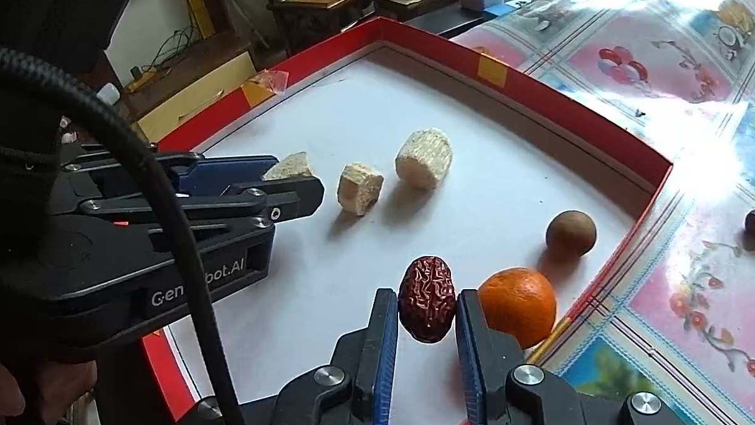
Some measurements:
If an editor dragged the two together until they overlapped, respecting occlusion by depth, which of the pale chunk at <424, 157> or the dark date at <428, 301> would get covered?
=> The pale chunk.
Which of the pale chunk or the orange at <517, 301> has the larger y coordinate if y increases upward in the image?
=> The pale chunk.
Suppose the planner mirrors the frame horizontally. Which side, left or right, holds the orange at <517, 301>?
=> Left.
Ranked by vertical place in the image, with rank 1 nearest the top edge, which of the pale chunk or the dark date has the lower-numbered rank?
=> The pale chunk.
